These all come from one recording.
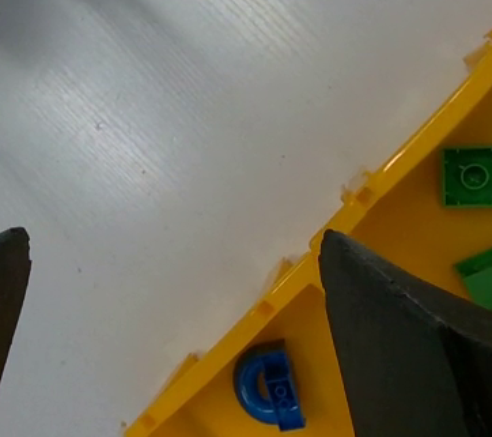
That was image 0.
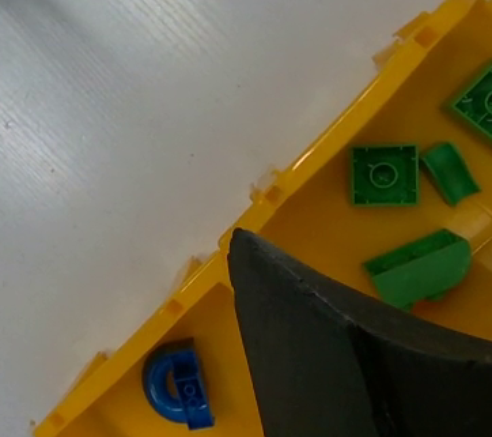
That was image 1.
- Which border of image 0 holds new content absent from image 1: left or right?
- Left.
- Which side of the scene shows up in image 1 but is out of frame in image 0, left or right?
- Right.
